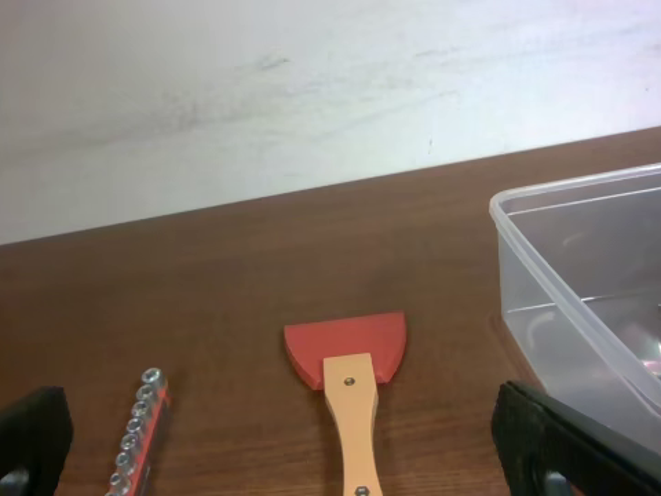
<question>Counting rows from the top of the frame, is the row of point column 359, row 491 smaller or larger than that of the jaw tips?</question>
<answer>larger</answer>
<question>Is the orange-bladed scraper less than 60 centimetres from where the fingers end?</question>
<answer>yes</answer>
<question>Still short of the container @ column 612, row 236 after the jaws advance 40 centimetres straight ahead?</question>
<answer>no</answer>
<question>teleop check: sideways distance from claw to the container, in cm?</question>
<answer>right: 22.5</answer>
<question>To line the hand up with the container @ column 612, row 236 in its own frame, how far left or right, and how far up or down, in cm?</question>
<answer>right: 22.5, down: 5.4</answer>
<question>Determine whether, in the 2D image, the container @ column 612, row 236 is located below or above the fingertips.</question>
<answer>above</answer>
